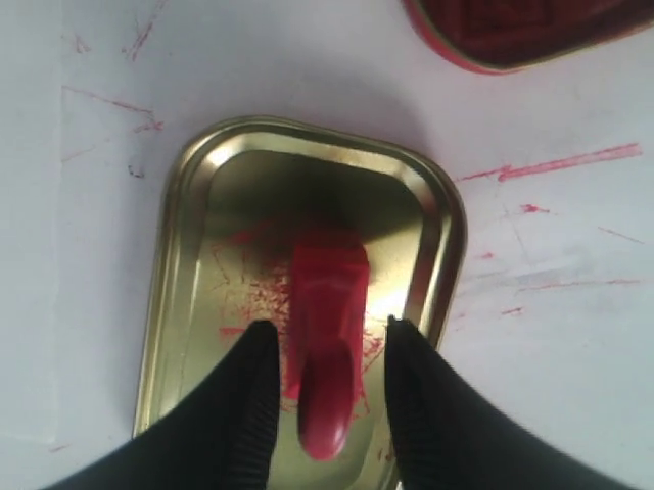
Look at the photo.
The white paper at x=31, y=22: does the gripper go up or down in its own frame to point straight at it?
Up.
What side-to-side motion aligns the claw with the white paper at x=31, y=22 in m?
0.079 metres left.
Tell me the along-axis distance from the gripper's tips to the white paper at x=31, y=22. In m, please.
About 0.043 metres.
